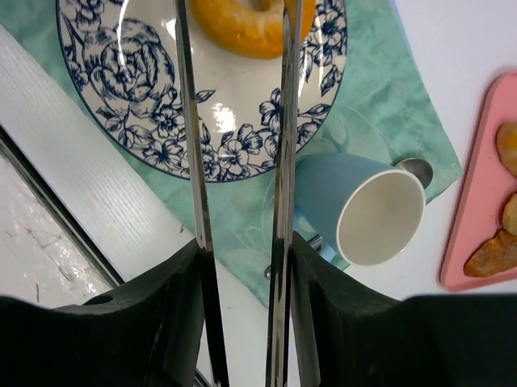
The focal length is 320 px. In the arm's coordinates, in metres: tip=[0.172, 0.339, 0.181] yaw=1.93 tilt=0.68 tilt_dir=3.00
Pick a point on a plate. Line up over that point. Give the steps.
Plate: pixel (117, 42)
Spot straight below the gripper: (194, 174)
Gap right in the image ≈ -0.049 m
Gap up in the image ≈ 0.102 m
Image right, in the arm's axes = (cos(yaw), sin(yaw)) = (cos(1.93), sin(1.93)) = (-0.352, 0.936)
Image up, in the arm's axes = (-sin(yaw), cos(yaw)) = (-0.936, -0.352)
Move = gap right × image right + gap up × image up = -0.049 × (-0.352, 0.936) + 0.102 × (-0.936, -0.352) = (-0.078, -0.082) m
Goal = tip + move = (0.172, 0.339) + (-0.078, -0.082) = (0.094, 0.257) m
Distance to move = √((-0.078)² + (-0.082)²) = 0.113 m
Lined up before the move (within 0.02 m)? 0.113 ≥ 0.02, so no
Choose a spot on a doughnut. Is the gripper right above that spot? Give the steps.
Doughnut: pixel (250, 32)
Spot straight below the gripper: (194, 174)
Gap right in the image ≈ 0.038 m
Gap up in the image ≈ 0.107 m
Image right, in the arm's axes = (cos(yaw), sin(yaw)) = (cos(1.93), sin(1.93)) = (-0.352, 0.936)
Image up, in the arm's axes = (-sin(yaw), cos(yaw)) = (-0.936, -0.352)
Move = gap right × image right + gap up × image up = 0.038 × (-0.352, 0.936) + 0.107 × (-0.936, -0.352) = (-0.114, -0.002) m
Goal = tip + move = (0.172, 0.339) + (-0.114, -0.002) = (0.058, 0.337) m
Distance to move = √((-0.114)² + (-0.002)²) = 0.114 m
Lined up (within 0.02 m)? 0.114 ≥ 0.02, so no
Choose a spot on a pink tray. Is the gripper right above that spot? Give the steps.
Pink tray: pixel (489, 185)
Spot straight below the gripper: (194, 174)
Gap right in the image ≈ 0.386 m
Gap up in the image ≈ -0.050 m
Image right, in the arm's axes = (cos(yaw), sin(yaw)) = (cos(1.93), sin(1.93)) = (-0.352, 0.936)
Image up, in the arm's axes = (-sin(yaw), cos(yaw)) = (-0.936, -0.352)
Move = gap right × image right + gap up × image up = 0.386 × (-0.352, 0.936) + (-0.050) × (-0.936, -0.352) = (-0.089, 0.379) m
Goal = tip + move = (0.172, 0.339) + (-0.089, 0.379) = (0.083, 0.718) m
Distance to move = √((-0.089)² + 0.379²) = 0.389 m
Lined up (within 0.02 m)? 0.389 ≥ 0.02, so no
